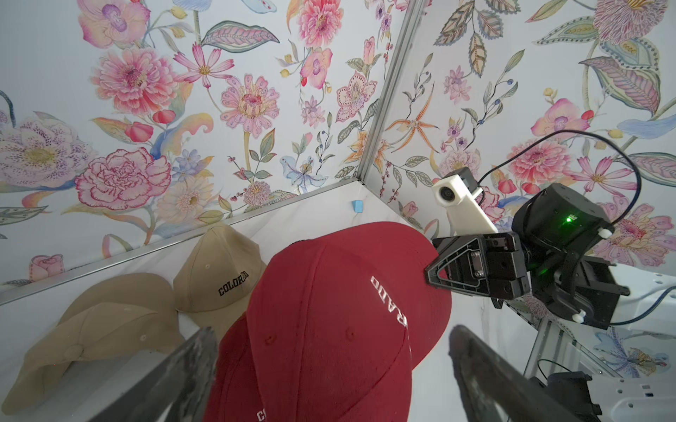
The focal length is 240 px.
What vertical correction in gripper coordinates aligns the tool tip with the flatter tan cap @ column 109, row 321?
20.7 cm down
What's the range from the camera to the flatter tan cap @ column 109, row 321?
around 34.2 cm
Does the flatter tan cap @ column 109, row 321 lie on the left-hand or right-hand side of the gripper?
left
